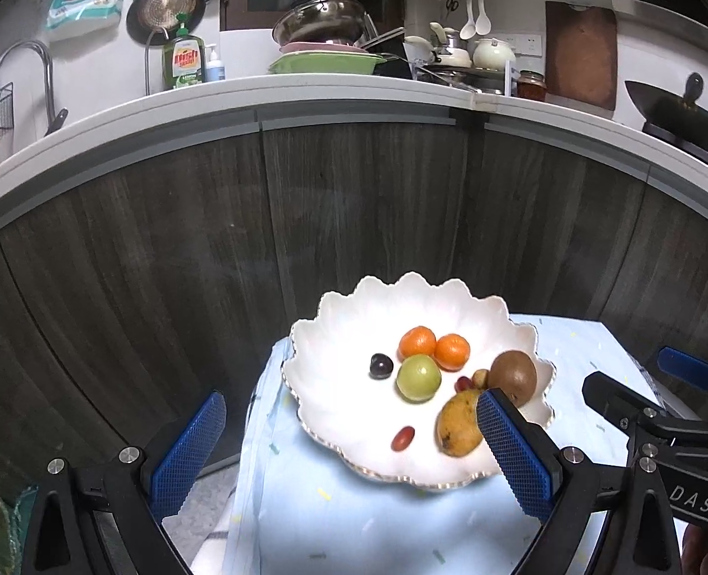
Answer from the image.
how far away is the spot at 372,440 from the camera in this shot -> about 0.273 m
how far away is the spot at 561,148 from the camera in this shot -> about 0.411 m
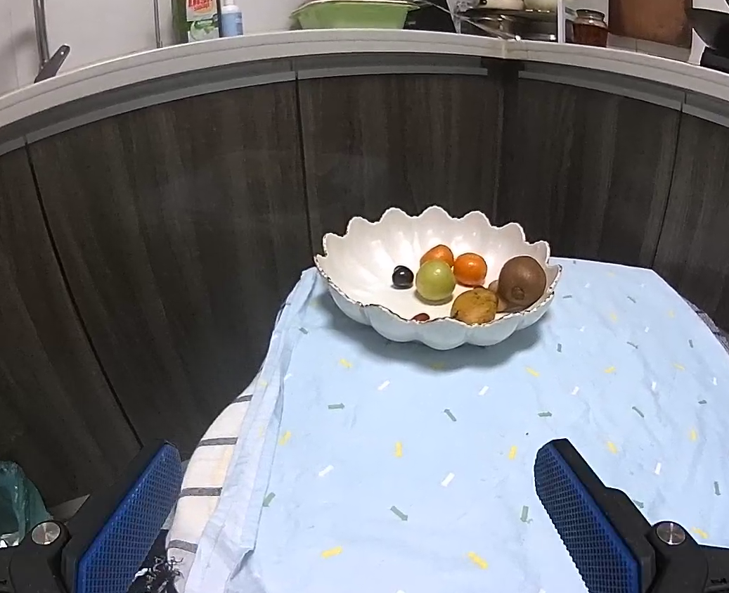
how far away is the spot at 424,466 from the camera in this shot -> about 0.322 m
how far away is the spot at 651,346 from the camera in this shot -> about 0.430 m
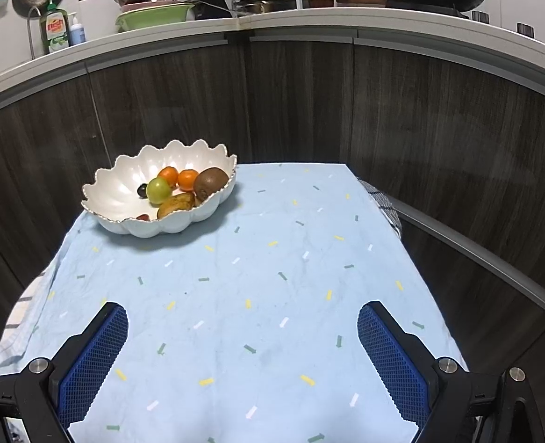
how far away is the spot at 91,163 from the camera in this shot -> about 0.602 m
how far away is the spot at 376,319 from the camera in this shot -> about 0.098 m
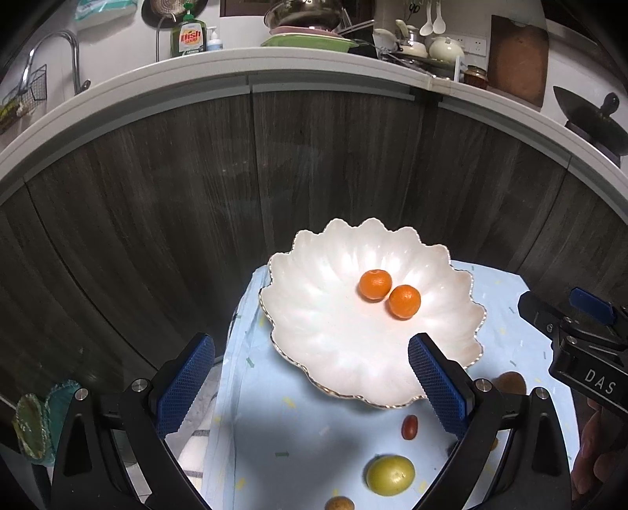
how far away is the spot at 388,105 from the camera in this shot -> about 0.419 m
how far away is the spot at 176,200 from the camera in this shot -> about 0.333 m
